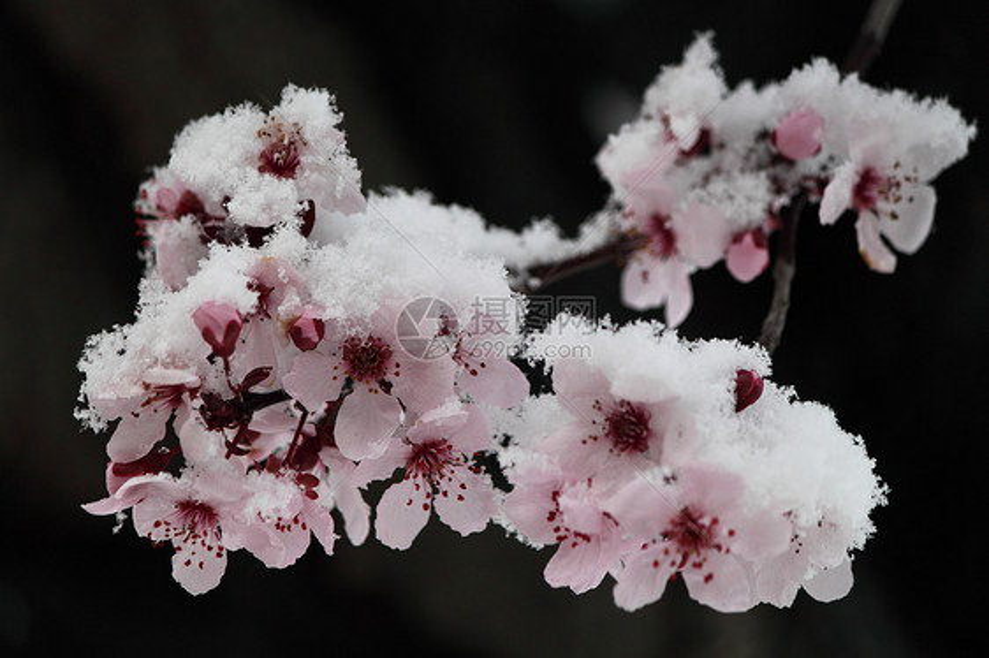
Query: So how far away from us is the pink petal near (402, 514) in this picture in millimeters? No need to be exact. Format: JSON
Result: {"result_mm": 182}
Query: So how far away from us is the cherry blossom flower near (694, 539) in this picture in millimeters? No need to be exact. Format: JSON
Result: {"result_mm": 153}
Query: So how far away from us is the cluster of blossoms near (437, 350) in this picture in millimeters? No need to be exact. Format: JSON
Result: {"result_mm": 163}
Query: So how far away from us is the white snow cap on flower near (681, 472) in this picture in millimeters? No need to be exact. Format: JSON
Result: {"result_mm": 151}
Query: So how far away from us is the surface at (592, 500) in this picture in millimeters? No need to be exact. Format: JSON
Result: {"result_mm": 157}
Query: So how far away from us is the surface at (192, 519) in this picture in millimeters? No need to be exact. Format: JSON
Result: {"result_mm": 173}
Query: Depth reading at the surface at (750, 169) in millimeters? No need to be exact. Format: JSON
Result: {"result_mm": 235}
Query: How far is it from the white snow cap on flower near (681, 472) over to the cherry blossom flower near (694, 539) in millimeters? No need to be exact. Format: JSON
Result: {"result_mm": 9}
